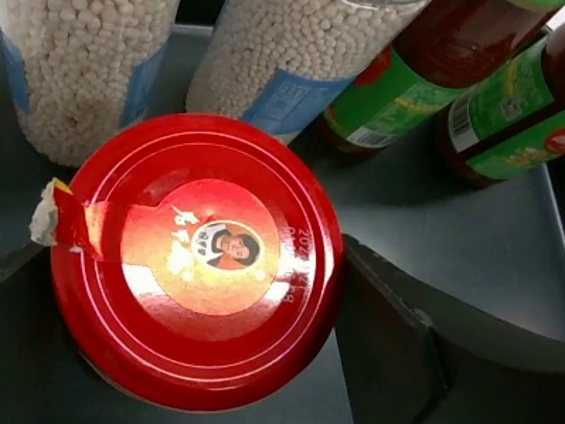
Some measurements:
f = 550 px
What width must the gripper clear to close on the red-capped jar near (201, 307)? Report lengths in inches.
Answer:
2.1 inches.
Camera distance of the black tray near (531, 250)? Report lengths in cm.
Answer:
30.8 centimeters.
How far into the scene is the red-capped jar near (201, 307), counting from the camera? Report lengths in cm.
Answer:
11.3 centimeters.
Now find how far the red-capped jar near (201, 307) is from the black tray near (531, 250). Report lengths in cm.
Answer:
26.7 centimeters.
